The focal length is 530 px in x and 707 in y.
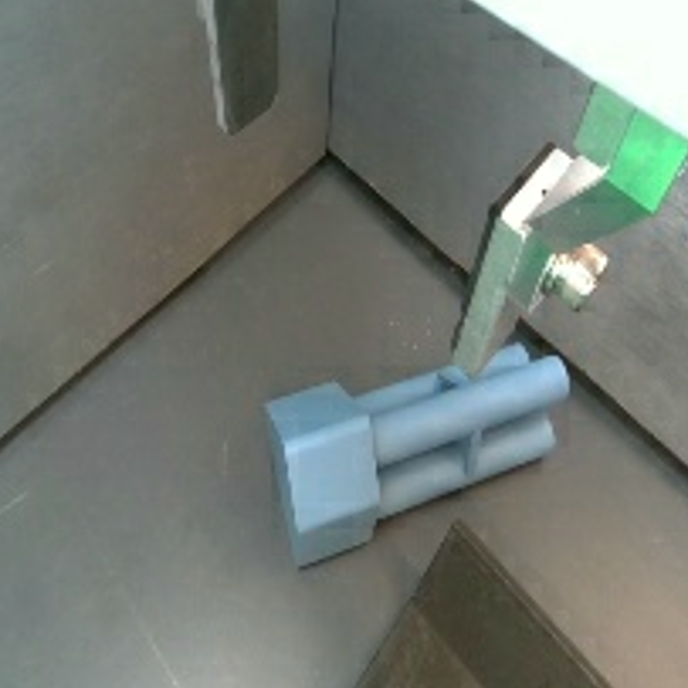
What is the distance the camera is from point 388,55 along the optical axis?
0.38 meters

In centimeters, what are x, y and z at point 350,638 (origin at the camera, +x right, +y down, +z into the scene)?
(0.3, 10.9, 26.6)

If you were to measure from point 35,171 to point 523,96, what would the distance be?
0.978ft

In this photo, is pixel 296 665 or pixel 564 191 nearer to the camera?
pixel 564 191

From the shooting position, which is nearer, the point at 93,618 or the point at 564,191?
the point at 564,191

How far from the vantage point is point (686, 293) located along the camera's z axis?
0.30 m

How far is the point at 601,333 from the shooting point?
31.9 cm

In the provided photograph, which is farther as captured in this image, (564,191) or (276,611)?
(276,611)

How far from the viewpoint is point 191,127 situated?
0.34 metres

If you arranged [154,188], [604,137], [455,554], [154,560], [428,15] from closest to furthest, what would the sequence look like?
[604,137] < [455,554] < [154,560] < [154,188] < [428,15]

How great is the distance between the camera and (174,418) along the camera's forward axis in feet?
1.02

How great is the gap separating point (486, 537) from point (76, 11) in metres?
0.32

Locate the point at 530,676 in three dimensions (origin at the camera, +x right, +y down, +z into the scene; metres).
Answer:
(0.082, 0.110, 0.241)

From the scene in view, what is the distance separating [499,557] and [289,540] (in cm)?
11.1

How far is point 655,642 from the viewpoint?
0.892ft

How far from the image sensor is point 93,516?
284 millimetres

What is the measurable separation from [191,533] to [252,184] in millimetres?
183

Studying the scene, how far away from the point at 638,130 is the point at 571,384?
26.2 centimetres

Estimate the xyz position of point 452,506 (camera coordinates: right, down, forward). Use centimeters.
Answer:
(5.9, 6.7, 29.7)

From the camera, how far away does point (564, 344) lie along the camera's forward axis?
1.077ft

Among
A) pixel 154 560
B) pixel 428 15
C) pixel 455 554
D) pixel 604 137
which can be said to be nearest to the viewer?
pixel 604 137

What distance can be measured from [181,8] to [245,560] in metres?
0.26

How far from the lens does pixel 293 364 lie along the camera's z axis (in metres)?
0.33
